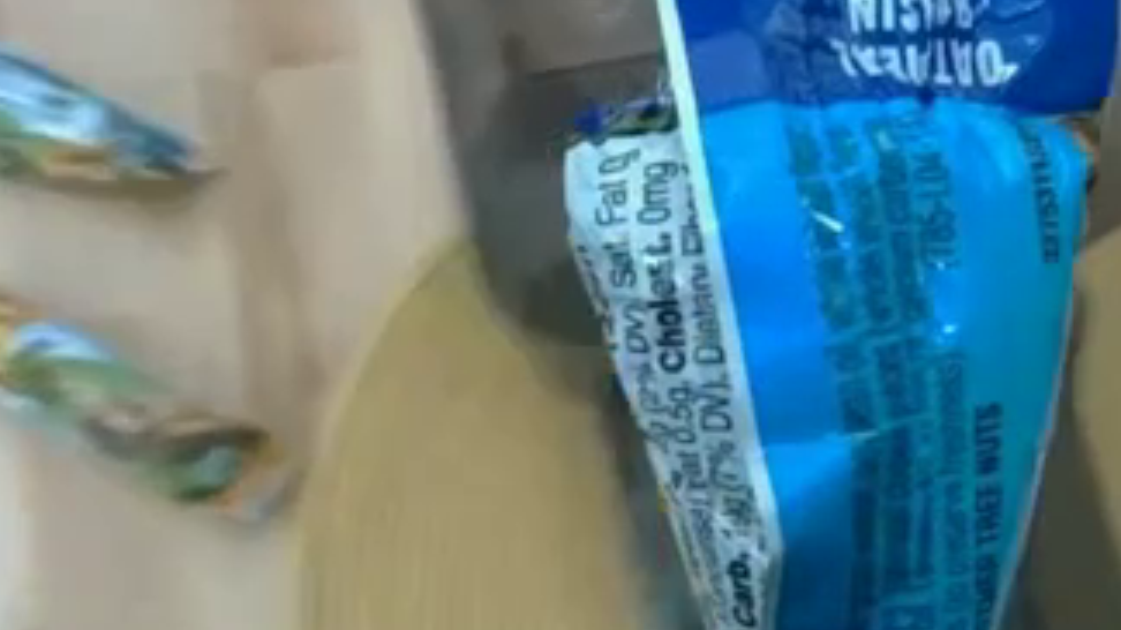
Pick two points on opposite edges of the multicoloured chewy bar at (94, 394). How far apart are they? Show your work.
Physical span ≈ 2.8 cm
Edges: (73, 436), (116, 353)
Apparent span = √((116 - 73)² + (436 - 353)²) = 93 px
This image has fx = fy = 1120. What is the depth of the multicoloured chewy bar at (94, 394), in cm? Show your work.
Depth = focal length · physical span / apparent span = 1120 · 2.8 / 93 = 33.7 cm
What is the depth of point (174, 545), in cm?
35.2
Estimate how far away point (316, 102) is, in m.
0.389
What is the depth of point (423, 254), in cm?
38.0
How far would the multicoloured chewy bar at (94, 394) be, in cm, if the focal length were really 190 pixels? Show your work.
Depth = focal length · physical span / apparent span = 190 · 2.8 / 93 = 5.7 cm
